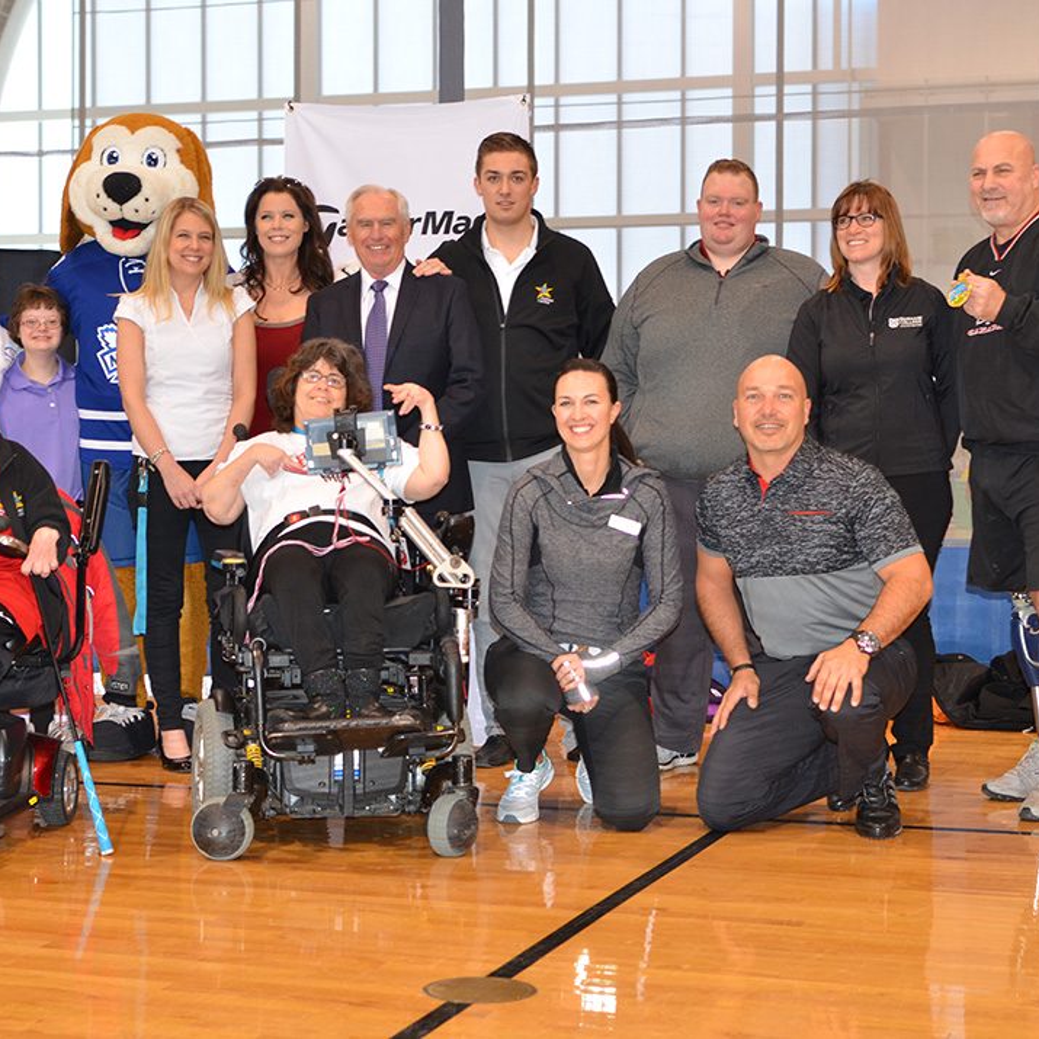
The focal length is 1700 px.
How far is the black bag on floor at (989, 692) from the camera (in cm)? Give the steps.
Endpoints: (933, 695), (1031, 696)
Real size ≈ 32.4 cm
Size in the image = sqrt((1031 - 933)^2 + (696 - 695)^2) = 98 px
Distance from the camera = focal length * real size / size in the image = 1700 * 32.4 / 98 = 562.0 cm
